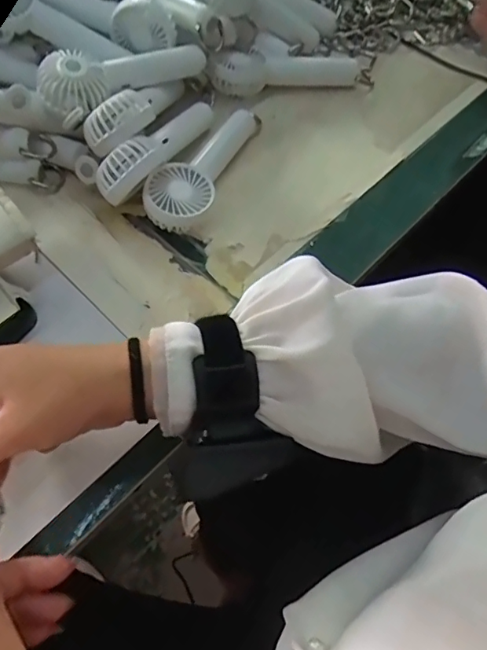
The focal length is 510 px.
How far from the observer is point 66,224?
42.2 centimetres

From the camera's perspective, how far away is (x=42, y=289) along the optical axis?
0.398 m

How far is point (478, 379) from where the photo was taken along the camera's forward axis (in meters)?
0.276

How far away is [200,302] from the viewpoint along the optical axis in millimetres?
397

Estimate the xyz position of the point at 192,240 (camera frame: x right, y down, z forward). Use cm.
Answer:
(-4.3, -7.1, 42.3)

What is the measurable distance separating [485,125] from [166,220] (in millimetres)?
347

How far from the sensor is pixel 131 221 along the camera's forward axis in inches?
16.98

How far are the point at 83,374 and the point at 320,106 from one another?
1.246 feet

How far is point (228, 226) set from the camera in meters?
0.430

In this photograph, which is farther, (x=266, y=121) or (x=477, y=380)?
(x=266, y=121)

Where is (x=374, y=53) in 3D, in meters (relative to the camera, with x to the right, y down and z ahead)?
(0.139, -0.290, 0.544)

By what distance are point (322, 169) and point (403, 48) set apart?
207 mm

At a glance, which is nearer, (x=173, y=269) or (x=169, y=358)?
(x=169, y=358)

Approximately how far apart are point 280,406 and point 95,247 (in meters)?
0.220

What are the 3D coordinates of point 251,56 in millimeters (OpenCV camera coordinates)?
(8, -260, 492)

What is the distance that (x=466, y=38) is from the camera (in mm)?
562

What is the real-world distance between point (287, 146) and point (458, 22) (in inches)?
10.60

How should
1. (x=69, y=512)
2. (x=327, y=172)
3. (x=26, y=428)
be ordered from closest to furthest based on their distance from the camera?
(x=26, y=428) → (x=69, y=512) → (x=327, y=172)

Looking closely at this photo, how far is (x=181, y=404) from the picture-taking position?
0.893 feet

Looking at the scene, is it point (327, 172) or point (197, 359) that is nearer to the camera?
point (197, 359)

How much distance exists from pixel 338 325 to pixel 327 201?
0.200 m

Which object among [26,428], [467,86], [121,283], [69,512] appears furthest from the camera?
[467,86]

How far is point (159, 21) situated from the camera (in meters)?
0.443
